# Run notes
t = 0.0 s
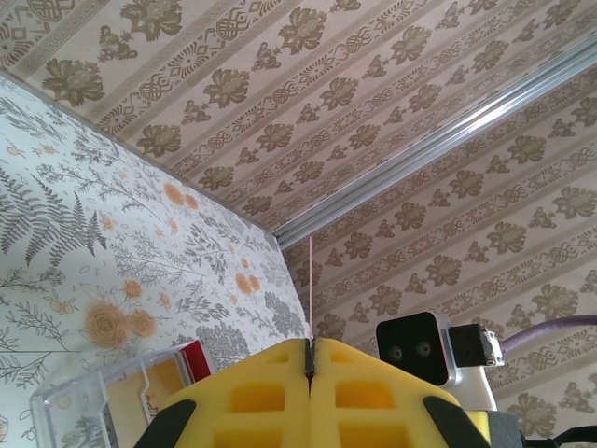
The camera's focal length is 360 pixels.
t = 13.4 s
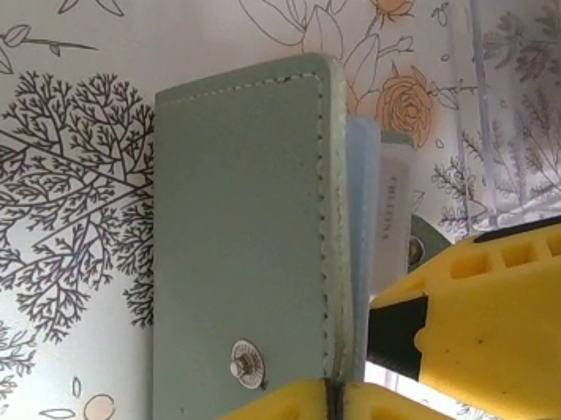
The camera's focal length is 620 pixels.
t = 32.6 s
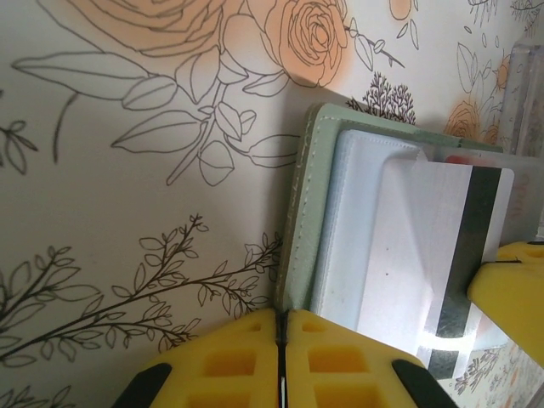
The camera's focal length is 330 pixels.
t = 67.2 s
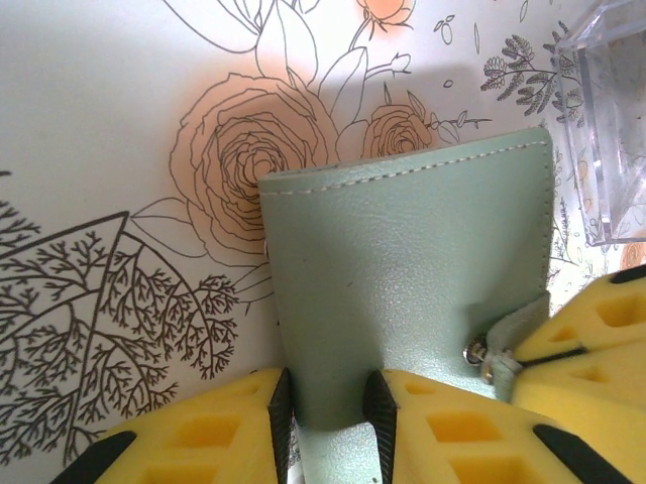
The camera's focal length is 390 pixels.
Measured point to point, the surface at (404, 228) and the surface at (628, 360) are 0.050 meters apart.
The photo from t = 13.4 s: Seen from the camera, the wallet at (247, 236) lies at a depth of 0.110 meters.
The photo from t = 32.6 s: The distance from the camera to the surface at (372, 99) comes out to 0.105 meters.
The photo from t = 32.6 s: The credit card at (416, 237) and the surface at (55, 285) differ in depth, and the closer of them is the surface at (55, 285).
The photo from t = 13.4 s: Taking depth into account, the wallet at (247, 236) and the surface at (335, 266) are 0.025 meters apart.
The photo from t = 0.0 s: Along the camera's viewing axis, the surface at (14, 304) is 0.271 meters out.
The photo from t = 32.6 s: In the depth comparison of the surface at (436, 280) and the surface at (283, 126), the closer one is the surface at (283, 126).
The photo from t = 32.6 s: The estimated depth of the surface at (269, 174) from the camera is 0.084 meters.
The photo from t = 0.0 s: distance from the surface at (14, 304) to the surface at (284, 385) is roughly 0.296 meters
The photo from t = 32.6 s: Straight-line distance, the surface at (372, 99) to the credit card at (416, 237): 0.047 meters.
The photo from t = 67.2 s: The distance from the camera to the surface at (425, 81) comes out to 0.110 meters.
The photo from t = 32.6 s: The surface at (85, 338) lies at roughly 0.063 meters from the camera.
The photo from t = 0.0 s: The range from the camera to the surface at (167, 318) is 0.406 meters.
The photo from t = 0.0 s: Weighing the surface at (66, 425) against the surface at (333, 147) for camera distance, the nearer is the surface at (66, 425).
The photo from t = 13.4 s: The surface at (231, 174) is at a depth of 0.113 meters.
